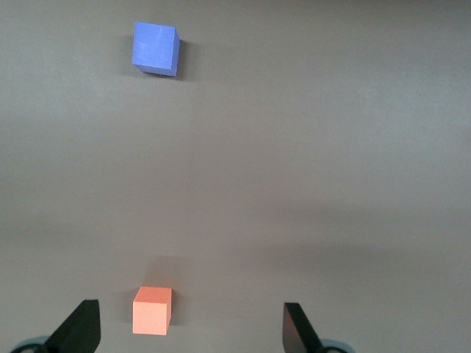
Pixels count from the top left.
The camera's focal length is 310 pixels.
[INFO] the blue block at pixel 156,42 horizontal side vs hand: left
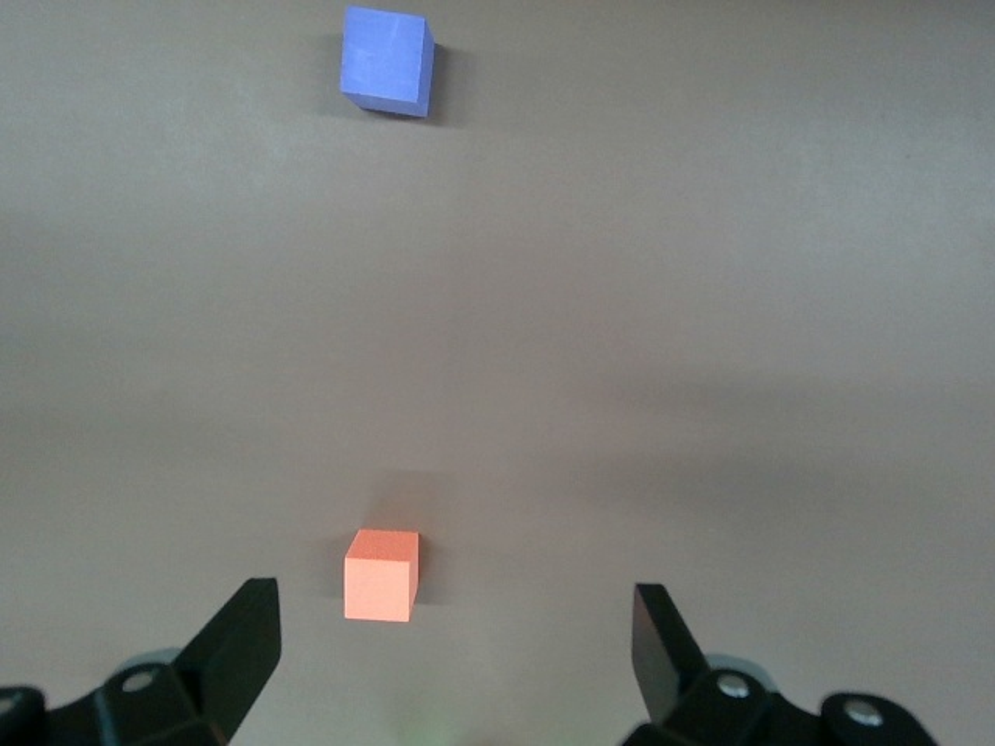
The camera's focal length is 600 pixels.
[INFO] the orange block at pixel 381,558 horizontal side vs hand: left
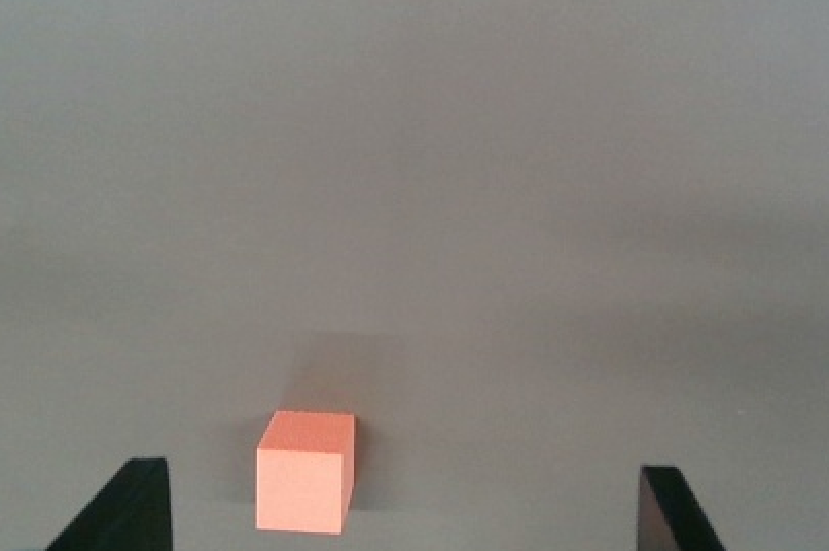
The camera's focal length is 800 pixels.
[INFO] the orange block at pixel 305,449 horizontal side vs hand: left
